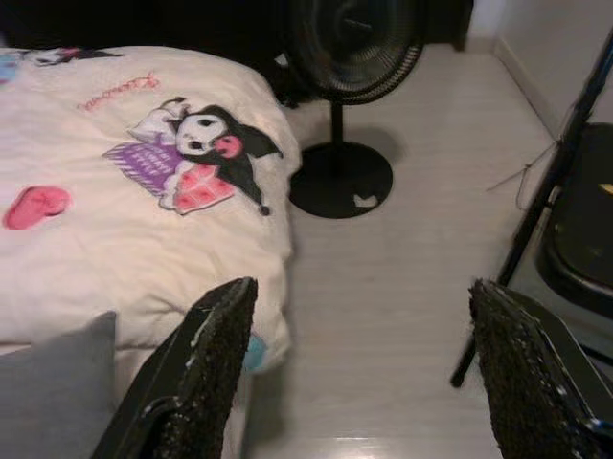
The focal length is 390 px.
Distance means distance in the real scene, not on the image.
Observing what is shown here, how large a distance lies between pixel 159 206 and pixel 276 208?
15.1cm

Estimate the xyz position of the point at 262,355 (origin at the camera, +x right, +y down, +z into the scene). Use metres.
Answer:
(-0.053, 0.139, 0.438)

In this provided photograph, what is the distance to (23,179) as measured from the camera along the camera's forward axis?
1.626ft

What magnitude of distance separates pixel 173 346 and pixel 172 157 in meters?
0.479

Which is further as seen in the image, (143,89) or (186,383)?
(143,89)

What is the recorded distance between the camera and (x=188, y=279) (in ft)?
1.359

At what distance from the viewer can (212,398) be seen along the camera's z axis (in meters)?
0.080

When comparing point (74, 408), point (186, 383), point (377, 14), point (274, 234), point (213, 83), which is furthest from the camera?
point (377, 14)

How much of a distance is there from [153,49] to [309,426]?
31.00 inches

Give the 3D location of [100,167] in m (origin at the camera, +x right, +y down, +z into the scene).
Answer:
(-0.270, -0.082, 0.502)

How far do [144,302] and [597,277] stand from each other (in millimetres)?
505

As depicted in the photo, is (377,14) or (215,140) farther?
(377,14)

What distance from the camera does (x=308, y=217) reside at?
1051 mm

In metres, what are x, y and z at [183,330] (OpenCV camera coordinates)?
(-0.027, 0.021, 0.083)

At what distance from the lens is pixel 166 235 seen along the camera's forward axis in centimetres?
44.1

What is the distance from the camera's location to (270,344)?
439 mm

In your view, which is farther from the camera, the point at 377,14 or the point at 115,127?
the point at 377,14

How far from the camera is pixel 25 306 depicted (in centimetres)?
39.8

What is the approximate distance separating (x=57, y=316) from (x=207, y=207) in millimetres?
190

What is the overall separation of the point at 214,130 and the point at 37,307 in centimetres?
30.6

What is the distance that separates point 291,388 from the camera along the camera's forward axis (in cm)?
80.3

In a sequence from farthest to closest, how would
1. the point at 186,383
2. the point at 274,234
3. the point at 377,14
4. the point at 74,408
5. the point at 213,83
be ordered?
the point at 377,14
the point at 213,83
the point at 274,234
the point at 74,408
the point at 186,383

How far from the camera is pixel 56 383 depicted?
30.0 centimetres
